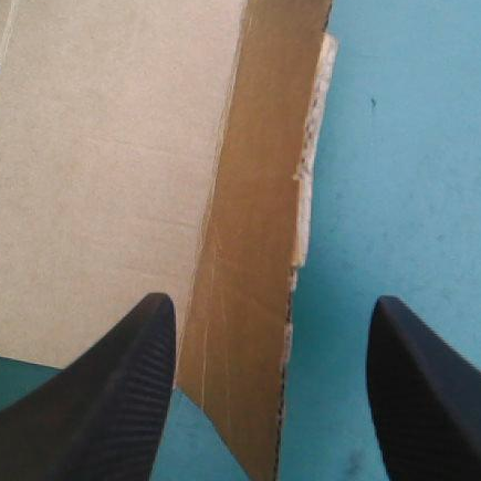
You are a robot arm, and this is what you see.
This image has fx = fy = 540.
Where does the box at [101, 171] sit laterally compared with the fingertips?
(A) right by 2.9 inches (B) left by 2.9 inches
B
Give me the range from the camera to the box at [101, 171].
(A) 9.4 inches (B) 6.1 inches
A
